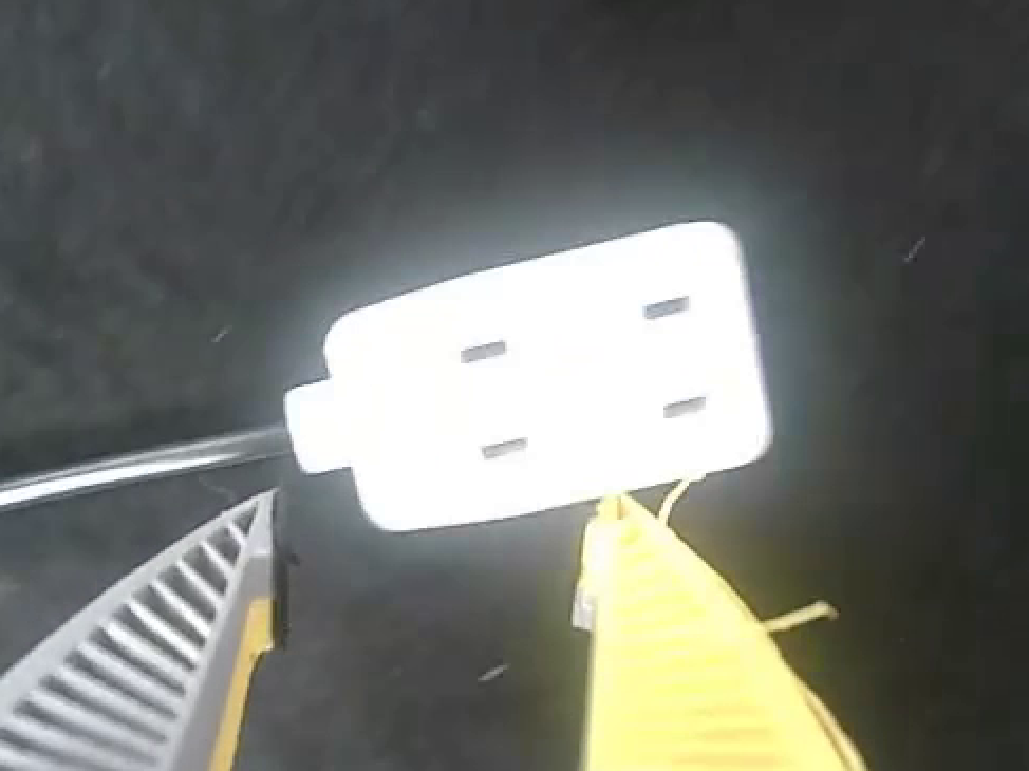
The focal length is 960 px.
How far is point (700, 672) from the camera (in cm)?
9.5
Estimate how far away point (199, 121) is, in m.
0.135
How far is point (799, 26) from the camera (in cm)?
13.1
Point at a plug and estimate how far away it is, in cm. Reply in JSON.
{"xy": [592, 370], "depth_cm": 12.0}
